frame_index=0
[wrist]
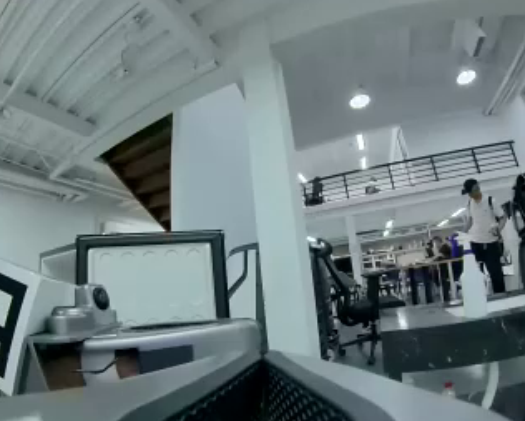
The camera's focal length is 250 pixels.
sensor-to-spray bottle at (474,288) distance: 2 feet
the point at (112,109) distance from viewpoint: 7 feet
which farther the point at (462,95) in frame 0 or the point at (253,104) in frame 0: the point at (462,95) in frame 0
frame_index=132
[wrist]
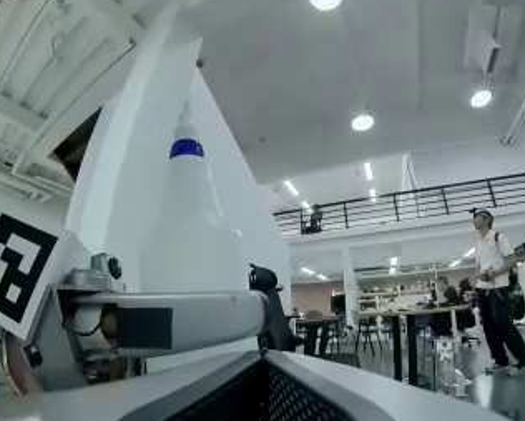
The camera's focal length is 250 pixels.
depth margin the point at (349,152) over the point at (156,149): 20 feet
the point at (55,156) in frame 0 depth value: 9 feet
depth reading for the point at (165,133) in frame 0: 8 feet
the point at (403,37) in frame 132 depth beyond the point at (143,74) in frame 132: 10 feet
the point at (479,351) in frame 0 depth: 2 feet
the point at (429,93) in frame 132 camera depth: 17 feet
